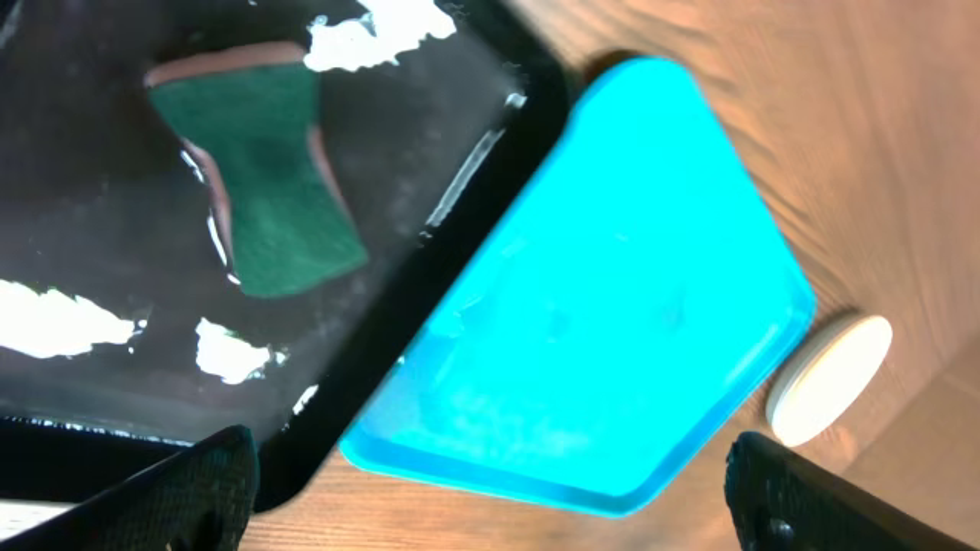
1. gripper axis vs the black tray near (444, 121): inside 1.2 inches?
nope
2. lateral delta fingertips to the green sponge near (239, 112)
3.4 inches left
3. Given the wrist camera frame, should the end effector be moved up or down to point directly at the green sponge?
up
4. How far should the end effector advance along its axis to be level with the black tray?
approximately 6.9 inches
